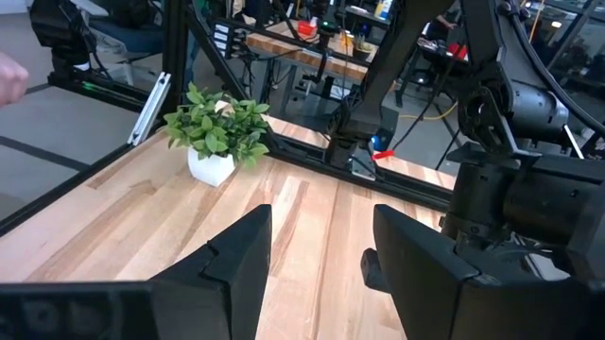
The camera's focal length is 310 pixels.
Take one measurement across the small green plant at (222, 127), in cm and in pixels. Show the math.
True span ≈ 14.6 cm
Edge pixels: (168, 113), (259, 138)
Span in the image = √((259 − 168)² + (138 − 113)²) = 94 px
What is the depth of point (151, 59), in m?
2.741
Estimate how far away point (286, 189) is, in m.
0.558
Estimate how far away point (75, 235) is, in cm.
37.3
